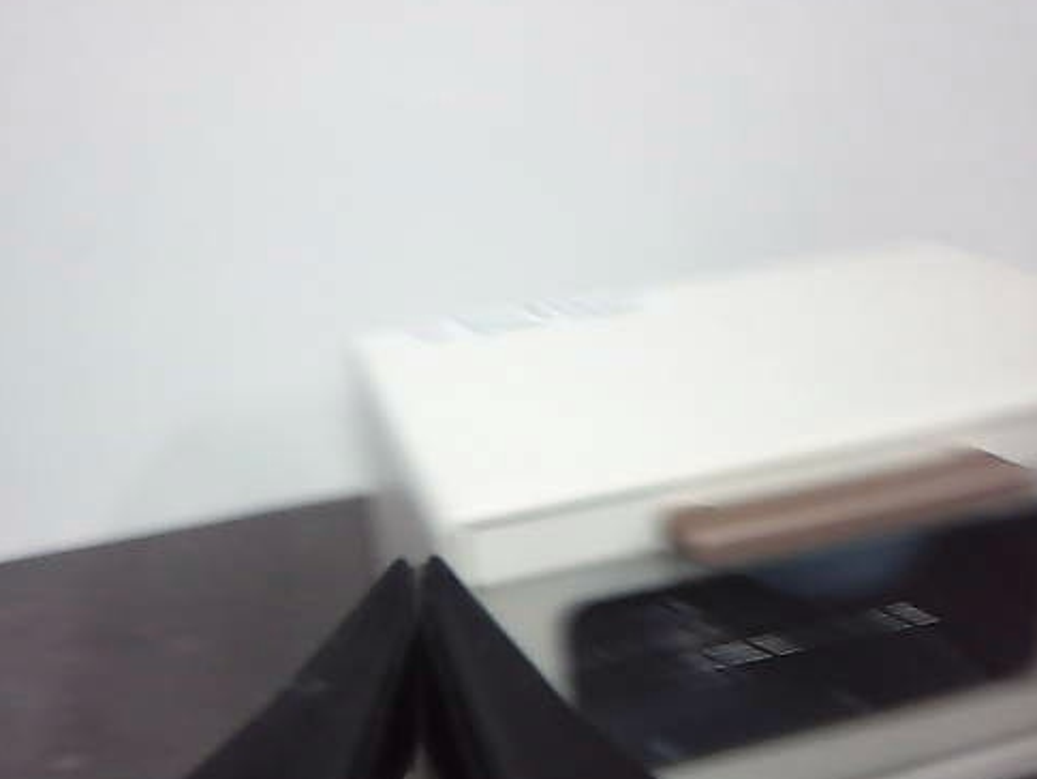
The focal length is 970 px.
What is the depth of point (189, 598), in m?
0.688
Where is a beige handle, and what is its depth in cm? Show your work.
Position in the image: (924, 493)
Opposite edges: (674, 543), (1026, 471)
Apparent span = √((1026 − 674)² + (543 − 471)²) = 359 px
Physical span ≈ 13.3 cm
Depth = focal length × physical span ÷ apparent span = 970 × 13.3 ÷ 359 = 35.9 cm
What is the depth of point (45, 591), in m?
0.715
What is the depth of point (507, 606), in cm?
35.7
